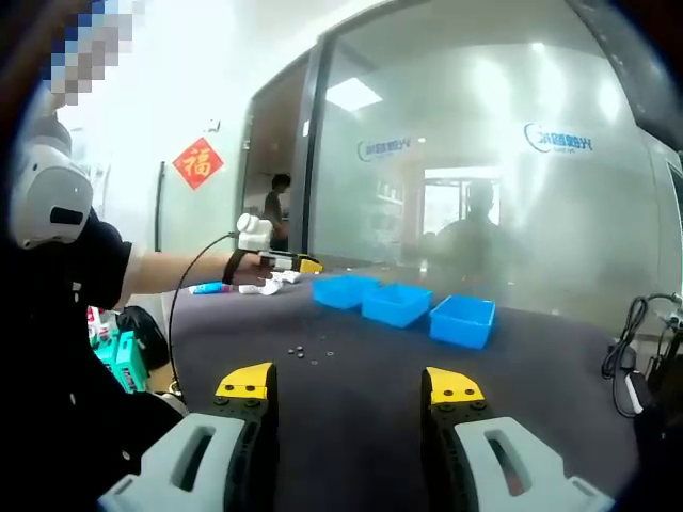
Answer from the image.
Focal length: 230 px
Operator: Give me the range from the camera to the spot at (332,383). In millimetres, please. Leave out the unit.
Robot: 261
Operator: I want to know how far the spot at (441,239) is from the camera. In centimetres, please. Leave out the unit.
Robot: 68.5
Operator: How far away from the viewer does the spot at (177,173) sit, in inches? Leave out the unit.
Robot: 49.3
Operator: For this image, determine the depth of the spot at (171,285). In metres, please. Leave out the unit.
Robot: 0.328
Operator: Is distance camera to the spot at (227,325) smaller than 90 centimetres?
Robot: Yes
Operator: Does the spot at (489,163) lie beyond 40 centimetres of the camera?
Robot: Yes
